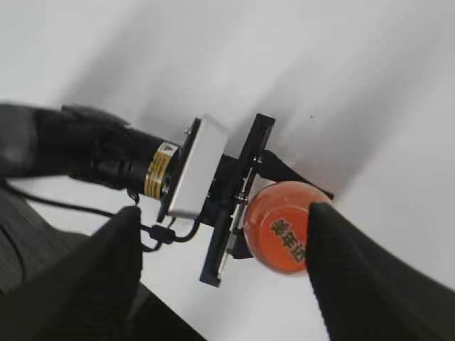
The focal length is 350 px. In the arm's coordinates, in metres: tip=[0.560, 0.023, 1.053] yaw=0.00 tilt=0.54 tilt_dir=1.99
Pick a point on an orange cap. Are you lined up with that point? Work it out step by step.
Orange cap: at (275, 227)
Where the gripper would land: (257, 208)
Offset right in the picture ≈ 0.013 m
Offset up in the picture ≈ -0.006 m
Picture right, in the arm's axes = (cos(yaw), sin(yaw)) = (cos(0.00), sin(0.00)) = (1.000, 0.000)
Picture up, in the arm's axes = (-sin(yaw), cos(yaw)) = (0.000, 1.000)
Move = offset right * picture right + offset up * picture up = 0.013 * (1.000, 0.000) + (-0.006) * (0.000, 1.000) = (0.013, -0.006) m
Goal = tip + move = (0.560, 0.023) + (0.013, -0.006) = (0.573, 0.017) m
Length of the move = sqrt(0.013^2 + (-0.006)^2) = 0.014 m
Lined up (within 0.02 m)? 0.014 < 0.02, so yes
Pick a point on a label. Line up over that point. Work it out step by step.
Label: at (166, 150)
Where the gripper would land: (257, 208)
Offset right in the picture ≈ -0.093 m
Offset up in the picture ≈ 0.043 m
Picture right, in the arm's axes = (cos(yaw), sin(yaw)) = (cos(0.00), sin(0.00)) = (1.000, 0.000)
Picture up, in the arm's axes = (-sin(yaw), cos(yaw)) = (0.000, 1.000)
Move = offset right * picture right + offset up * picture up = -0.093 * (1.000, 0.000) + 0.043 * (0.000, 1.000) = (-0.093, 0.043) m
Goal = tip + move = (0.560, 0.023) + (-0.093, 0.043) = (0.467, 0.066) m
Length of the move = sqrt((-0.093)^2 + 0.043^2) = 0.102 m
Lined up before moving (within 0.02 m)? 0.102 >= 0.02, so no
